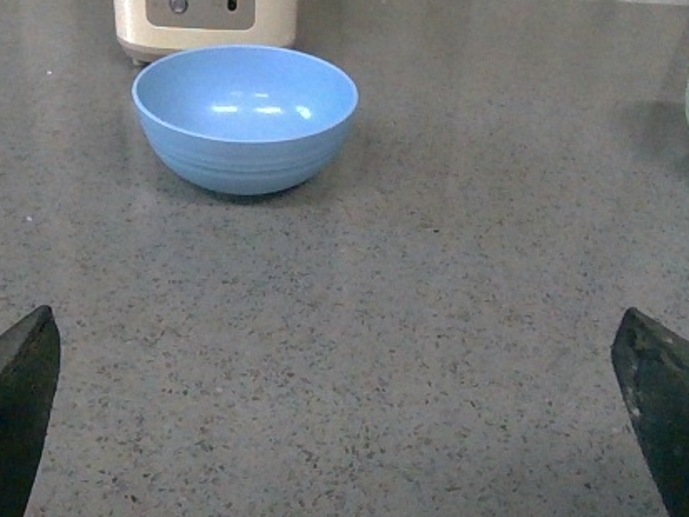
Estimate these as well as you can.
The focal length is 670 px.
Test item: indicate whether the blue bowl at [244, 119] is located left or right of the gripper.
left
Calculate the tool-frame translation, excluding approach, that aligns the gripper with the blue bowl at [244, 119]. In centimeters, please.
left by 2 cm, down by 12 cm
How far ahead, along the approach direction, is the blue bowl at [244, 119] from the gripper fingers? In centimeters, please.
35 cm
